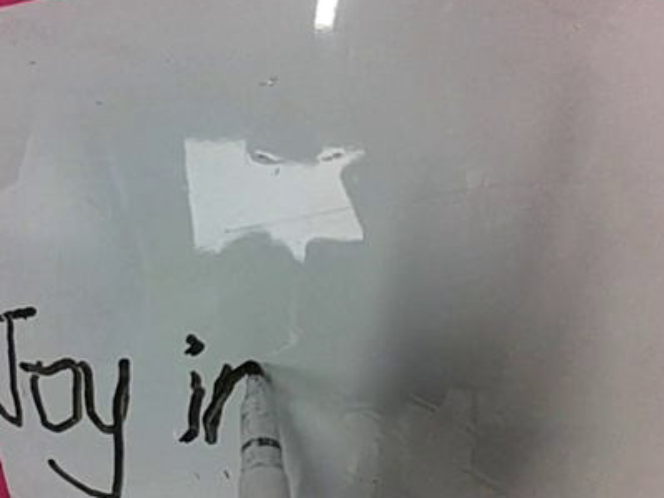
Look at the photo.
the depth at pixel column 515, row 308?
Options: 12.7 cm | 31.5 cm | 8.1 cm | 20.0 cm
12.7 cm
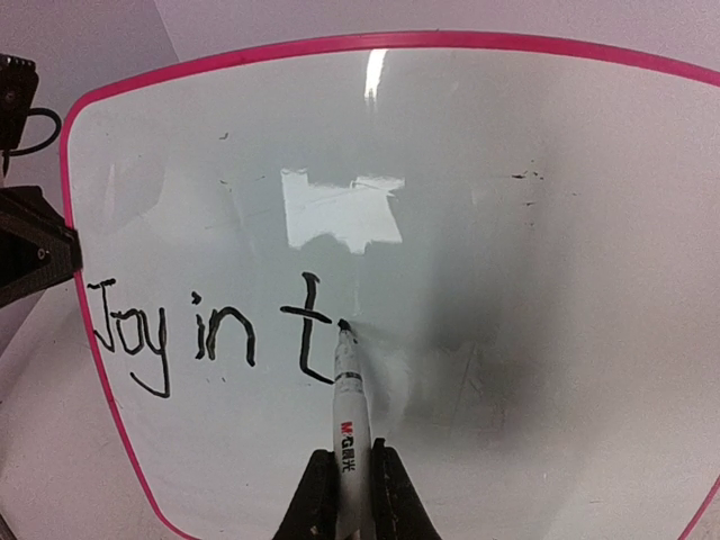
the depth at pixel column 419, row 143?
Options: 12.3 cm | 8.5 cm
12.3 cm
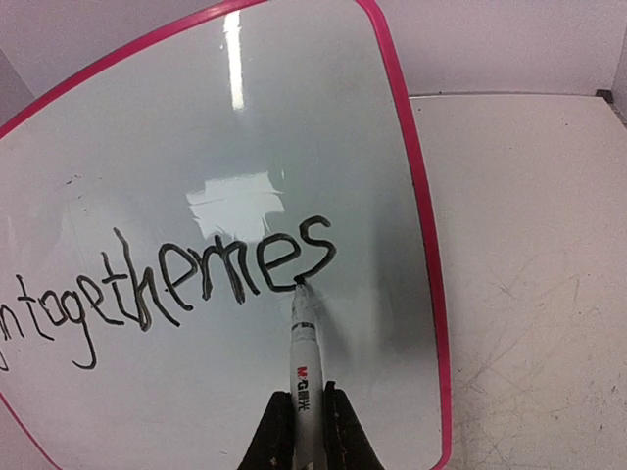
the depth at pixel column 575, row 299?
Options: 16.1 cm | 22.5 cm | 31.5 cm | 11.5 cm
22.5 cm
